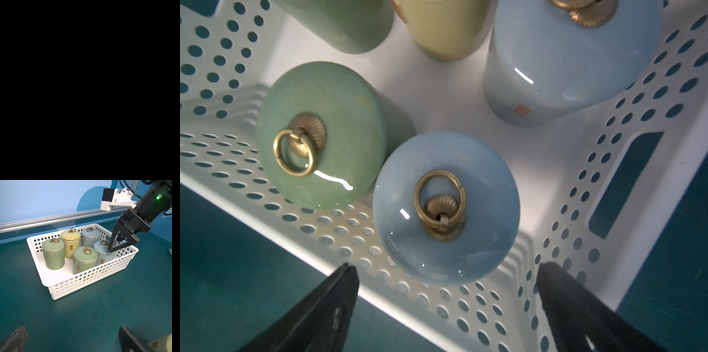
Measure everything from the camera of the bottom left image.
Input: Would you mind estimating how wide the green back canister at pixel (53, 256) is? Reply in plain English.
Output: Close to 7.3 cm.
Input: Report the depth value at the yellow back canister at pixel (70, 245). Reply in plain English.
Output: 37.6 cm.
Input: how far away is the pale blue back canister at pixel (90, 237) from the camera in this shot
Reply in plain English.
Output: 37.5 cm or so.
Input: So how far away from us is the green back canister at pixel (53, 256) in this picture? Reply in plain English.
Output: I'd say 32.8 cm.
